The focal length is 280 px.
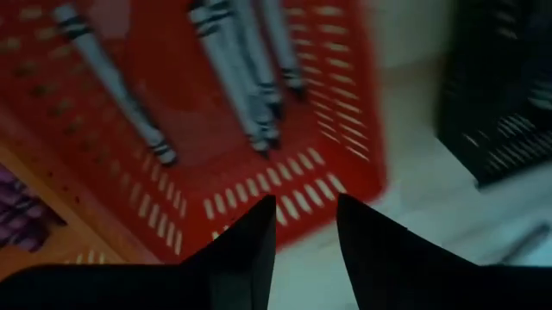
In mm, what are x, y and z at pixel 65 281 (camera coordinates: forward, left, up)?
(36, 28, -16)

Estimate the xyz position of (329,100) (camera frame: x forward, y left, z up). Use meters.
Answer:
(0.142, -0.026, 0.028)

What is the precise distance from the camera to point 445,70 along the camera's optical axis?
18.3 cm

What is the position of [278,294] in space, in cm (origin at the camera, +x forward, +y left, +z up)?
(25.0, 0.0, -12.4)

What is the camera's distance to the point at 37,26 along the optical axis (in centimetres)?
10.3

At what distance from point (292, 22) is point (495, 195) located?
287 millimetres

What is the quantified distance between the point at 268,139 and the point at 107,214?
0.088 meters

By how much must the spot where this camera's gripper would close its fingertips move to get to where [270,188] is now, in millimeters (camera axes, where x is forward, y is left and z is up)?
(53, 15, 0)

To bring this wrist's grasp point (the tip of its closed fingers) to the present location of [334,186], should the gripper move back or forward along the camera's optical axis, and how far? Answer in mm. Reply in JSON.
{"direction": "forward", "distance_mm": 43}

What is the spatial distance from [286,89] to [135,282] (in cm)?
12.7

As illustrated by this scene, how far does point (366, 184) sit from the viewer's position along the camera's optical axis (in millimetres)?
145

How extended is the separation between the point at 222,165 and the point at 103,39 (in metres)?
0.083

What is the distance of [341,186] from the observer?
5.96 inches

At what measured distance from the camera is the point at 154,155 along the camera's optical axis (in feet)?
0.469

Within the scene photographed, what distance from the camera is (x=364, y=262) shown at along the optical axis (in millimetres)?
78

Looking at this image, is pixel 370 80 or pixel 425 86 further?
pixel 425 86

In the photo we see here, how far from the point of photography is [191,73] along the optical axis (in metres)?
0.132

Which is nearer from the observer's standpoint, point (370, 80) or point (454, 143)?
point (370, 80)

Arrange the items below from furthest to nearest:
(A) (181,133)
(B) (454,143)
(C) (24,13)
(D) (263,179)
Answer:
(B) (454,143) → (D) (263,179) → (A) (181,133) → (C) (24,13)

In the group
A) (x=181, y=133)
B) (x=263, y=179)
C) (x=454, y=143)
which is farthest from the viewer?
(x=454, y=143)

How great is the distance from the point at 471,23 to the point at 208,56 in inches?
5.81

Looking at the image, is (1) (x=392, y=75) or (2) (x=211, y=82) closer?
(2) (x=211, y=82)

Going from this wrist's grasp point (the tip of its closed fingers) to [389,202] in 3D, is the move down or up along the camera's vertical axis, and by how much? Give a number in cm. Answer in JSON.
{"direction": "down", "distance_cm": 2.1}

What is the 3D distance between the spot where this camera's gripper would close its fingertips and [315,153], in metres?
0.066

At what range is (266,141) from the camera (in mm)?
161

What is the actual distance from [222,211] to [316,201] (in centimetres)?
5.2

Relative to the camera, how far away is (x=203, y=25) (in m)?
0.122
